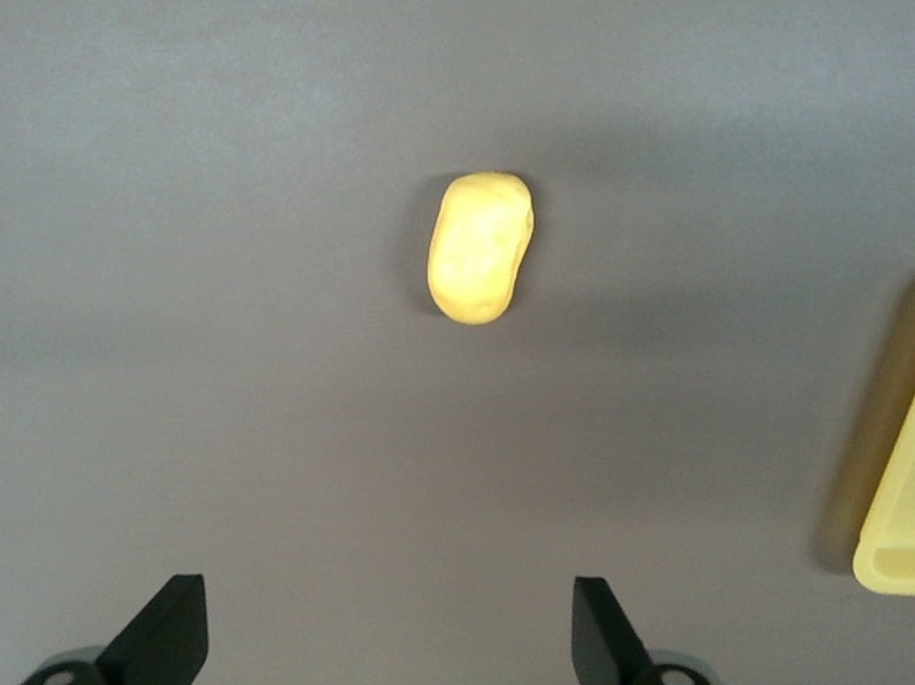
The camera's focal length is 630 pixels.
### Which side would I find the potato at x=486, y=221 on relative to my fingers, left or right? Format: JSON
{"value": "right"}

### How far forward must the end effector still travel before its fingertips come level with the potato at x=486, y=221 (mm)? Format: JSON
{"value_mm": 185}

